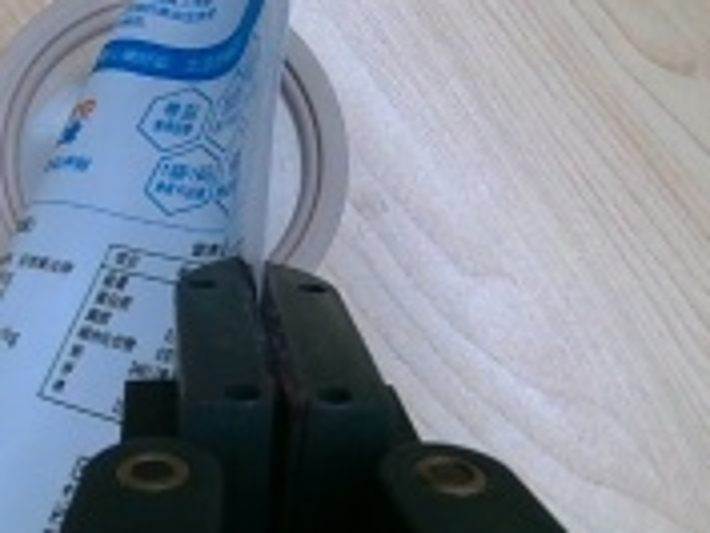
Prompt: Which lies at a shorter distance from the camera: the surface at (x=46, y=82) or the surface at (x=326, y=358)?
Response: the surface at (x=326, y=358)

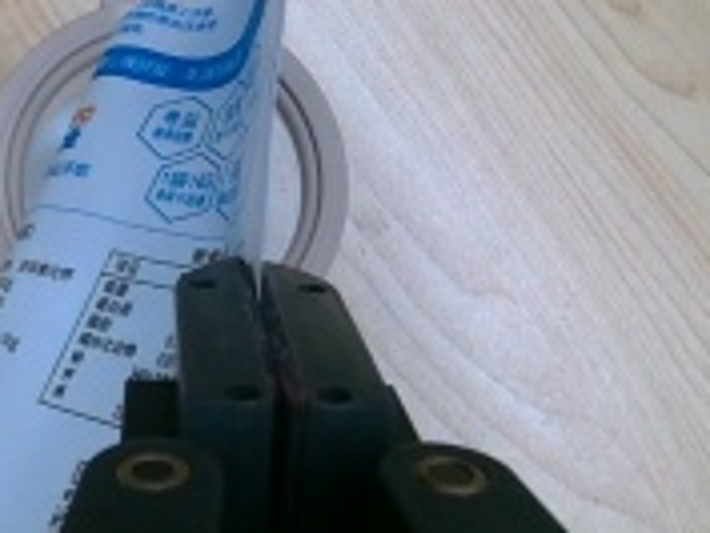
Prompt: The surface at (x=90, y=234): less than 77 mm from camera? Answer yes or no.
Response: no

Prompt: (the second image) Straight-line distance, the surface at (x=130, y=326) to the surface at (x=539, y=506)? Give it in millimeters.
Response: about 70 mm

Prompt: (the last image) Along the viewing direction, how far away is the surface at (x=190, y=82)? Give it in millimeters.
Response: about 150 mm

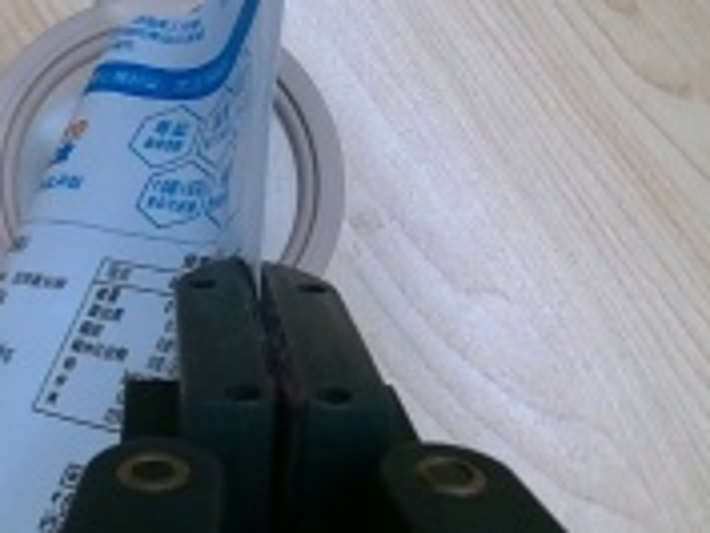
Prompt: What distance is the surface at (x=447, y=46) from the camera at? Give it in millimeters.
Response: about 302 mm

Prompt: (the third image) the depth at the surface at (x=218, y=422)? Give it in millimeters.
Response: about 79 mm

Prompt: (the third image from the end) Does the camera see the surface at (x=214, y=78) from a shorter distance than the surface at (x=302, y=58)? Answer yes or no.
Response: yes

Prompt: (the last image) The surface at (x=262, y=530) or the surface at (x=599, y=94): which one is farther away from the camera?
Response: the surface at (x=599, y=94)

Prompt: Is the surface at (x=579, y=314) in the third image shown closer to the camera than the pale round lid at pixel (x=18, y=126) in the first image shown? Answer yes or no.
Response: no

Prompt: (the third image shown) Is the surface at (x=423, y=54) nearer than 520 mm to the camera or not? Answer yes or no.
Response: yes

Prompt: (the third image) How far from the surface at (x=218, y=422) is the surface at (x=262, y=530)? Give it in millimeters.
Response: about 12 mm

